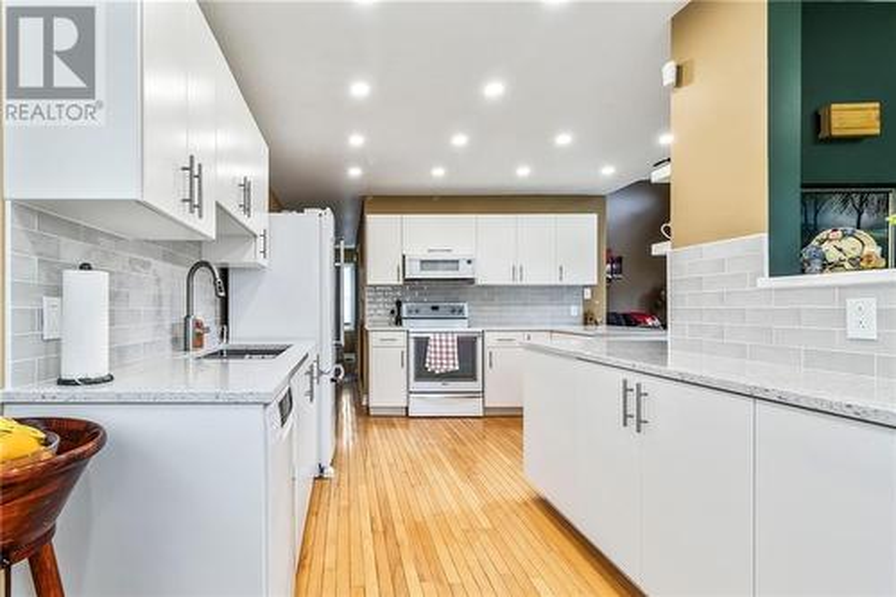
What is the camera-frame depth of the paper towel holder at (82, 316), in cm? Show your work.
Edge pixels: (81, 263), (85, 384)
True span parallel to the image plane ≈ 33.2 cm
Span in the image = √((85 − 81)² + (384 − 263)²) = 121 px
Focal length ≈ 520 px
Distance from the camera = focal length × true span ÷ span in the image = 520 × 33.2 ÷ 121 = 142.7 cm
